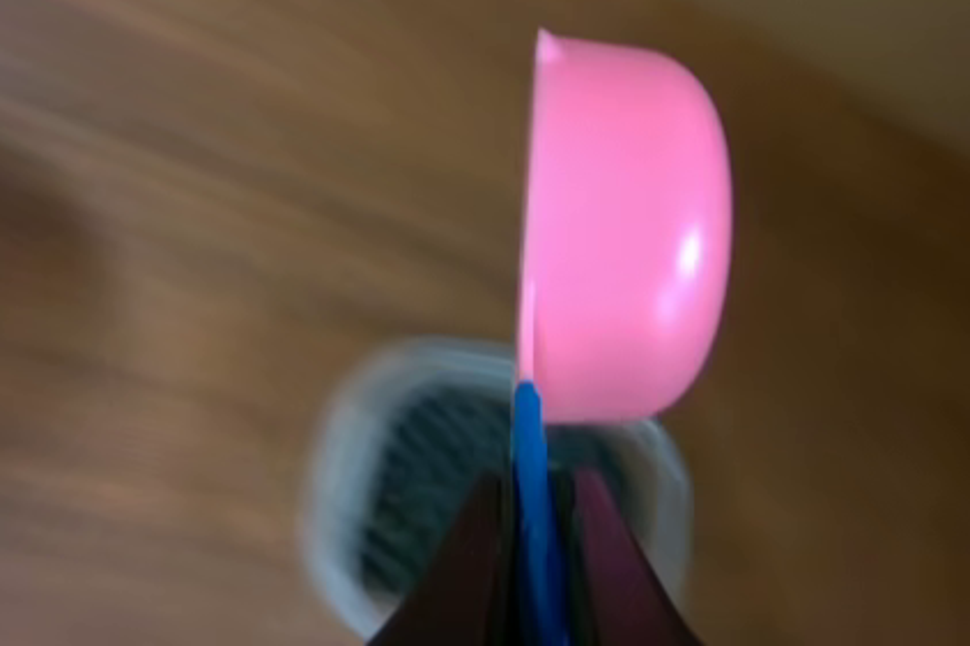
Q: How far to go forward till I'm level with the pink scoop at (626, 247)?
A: 2.1cm
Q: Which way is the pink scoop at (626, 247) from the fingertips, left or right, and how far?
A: right: 1.2cm
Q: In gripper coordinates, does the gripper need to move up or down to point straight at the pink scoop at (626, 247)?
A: up
